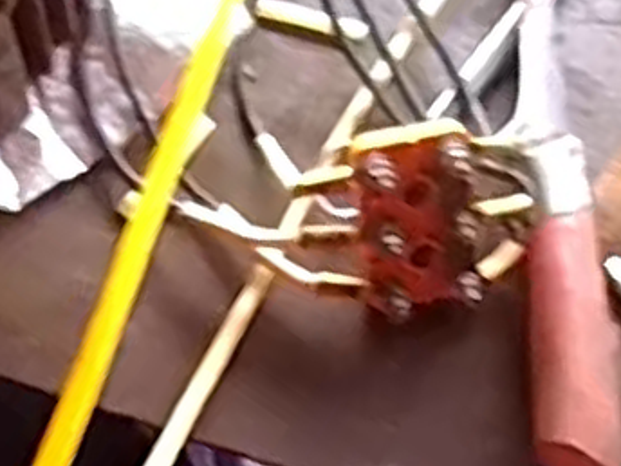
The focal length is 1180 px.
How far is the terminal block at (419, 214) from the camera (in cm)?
39.4
